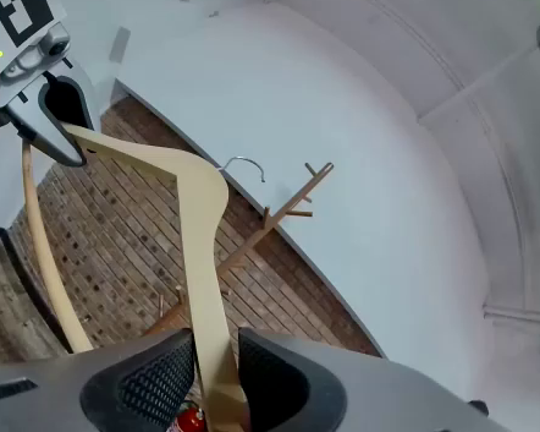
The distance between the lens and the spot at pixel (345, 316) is 1.061 meters.
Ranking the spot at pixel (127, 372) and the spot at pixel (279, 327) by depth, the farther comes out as the spot at pixel (279, 327).
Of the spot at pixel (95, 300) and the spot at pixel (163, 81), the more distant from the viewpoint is the spot at pixel (163, 81).
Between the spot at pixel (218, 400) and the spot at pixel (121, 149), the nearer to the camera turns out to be the spot at pixel (218, 400).
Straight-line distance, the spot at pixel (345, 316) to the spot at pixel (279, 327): 0.439 meters.
